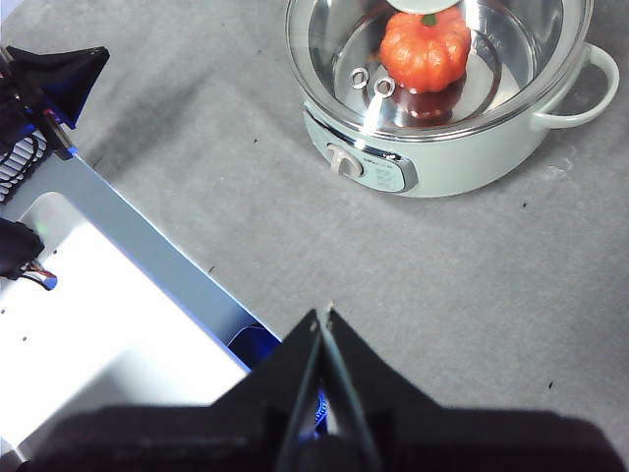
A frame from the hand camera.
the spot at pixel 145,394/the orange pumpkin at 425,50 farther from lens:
spot at pixel 145,394
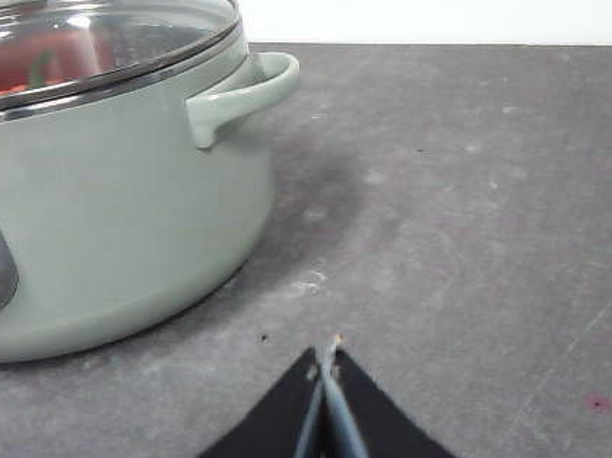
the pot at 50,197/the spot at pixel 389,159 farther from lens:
spot at pixel 389,159
